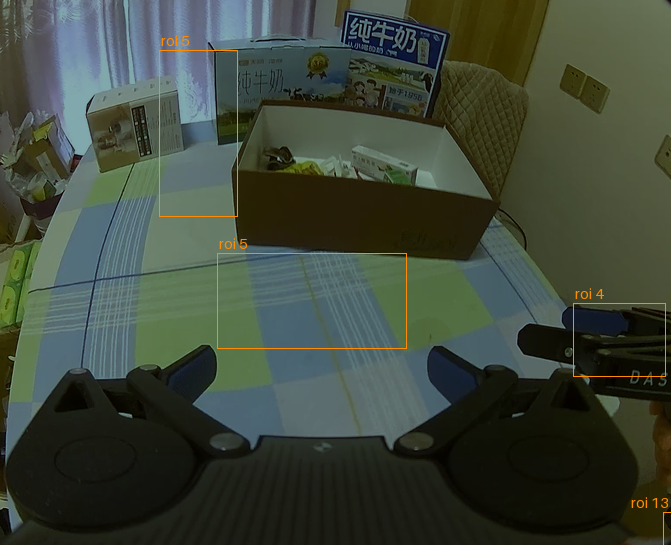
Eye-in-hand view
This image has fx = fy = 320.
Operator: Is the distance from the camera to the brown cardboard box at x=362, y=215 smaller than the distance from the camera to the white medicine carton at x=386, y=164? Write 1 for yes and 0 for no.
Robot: 1
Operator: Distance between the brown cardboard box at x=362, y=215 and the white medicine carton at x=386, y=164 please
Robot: 18.7 cm
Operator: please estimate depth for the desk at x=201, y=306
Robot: 36.0 cm
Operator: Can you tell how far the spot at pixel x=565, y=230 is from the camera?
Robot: 83.8 cm
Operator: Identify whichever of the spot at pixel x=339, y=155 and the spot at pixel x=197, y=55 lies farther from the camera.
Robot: The spot at pixel x=197, y=55
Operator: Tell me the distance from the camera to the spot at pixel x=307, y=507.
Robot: 4.3 cm
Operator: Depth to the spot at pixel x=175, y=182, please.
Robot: 50.4 cm
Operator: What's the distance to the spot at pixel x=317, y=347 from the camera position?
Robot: 34.8 cm
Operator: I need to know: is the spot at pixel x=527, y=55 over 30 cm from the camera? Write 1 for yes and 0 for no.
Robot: 1
